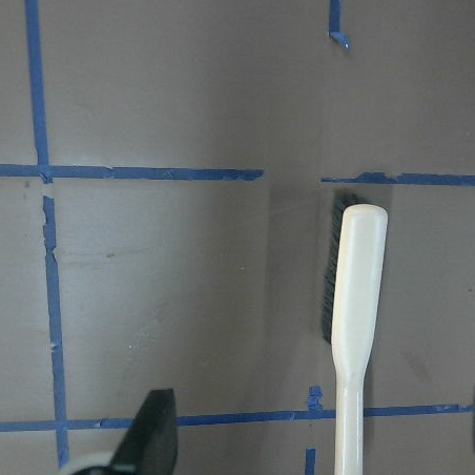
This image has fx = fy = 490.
gripper translation to the brush handle seen at column 366, row 222:
5.4 centimetres right, then 3.2 centimetres up, then 24.6 centimetres forward
